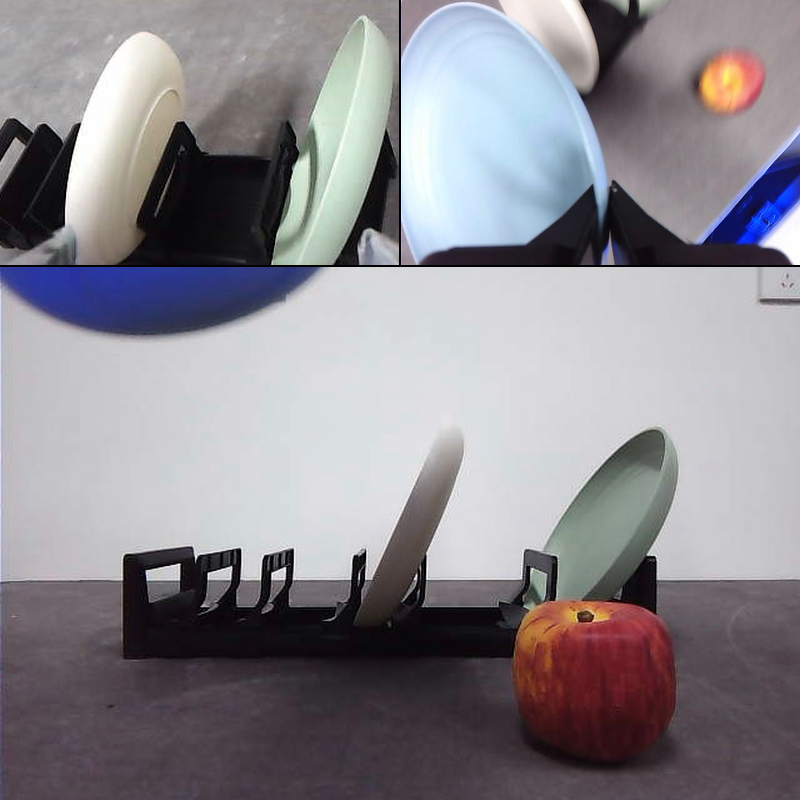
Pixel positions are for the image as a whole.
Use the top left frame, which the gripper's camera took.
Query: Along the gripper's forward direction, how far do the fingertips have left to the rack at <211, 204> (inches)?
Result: 13 in
